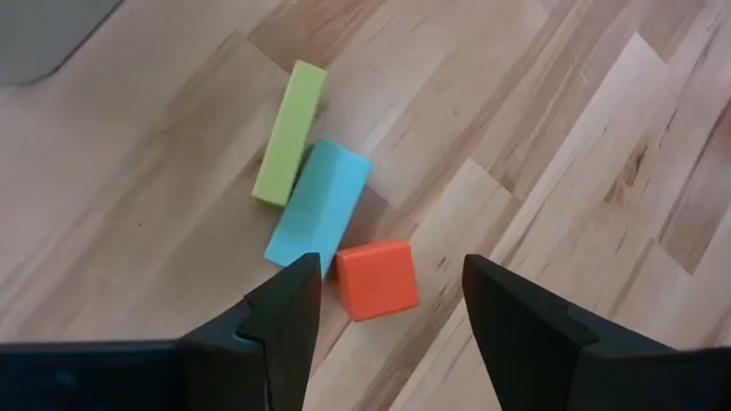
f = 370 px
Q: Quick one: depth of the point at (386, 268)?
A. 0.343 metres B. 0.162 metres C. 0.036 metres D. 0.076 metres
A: B
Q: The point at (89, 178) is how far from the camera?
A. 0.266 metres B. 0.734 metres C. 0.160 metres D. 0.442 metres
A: C
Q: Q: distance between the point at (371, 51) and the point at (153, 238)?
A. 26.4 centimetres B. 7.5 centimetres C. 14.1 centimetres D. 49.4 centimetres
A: C
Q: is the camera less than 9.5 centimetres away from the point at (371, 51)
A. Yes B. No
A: B
